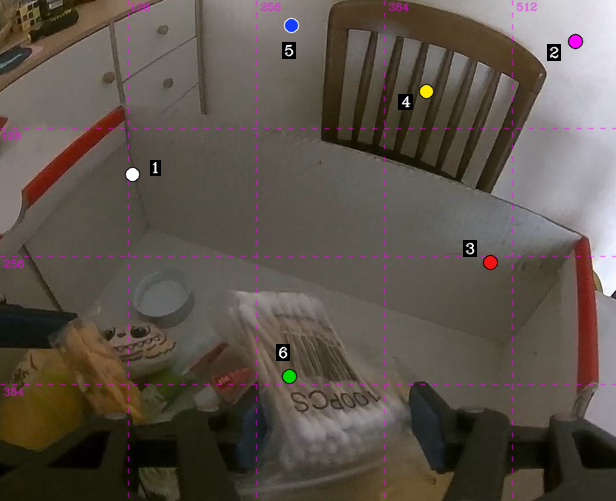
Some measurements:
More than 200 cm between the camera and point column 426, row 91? Nope
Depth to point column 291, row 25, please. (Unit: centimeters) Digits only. 87.9
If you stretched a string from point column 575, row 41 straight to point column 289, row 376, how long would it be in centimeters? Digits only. 89.1
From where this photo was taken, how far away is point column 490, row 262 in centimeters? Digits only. 21.4
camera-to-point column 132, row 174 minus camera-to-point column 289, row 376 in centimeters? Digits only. 14.1
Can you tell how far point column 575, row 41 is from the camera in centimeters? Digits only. 65.9
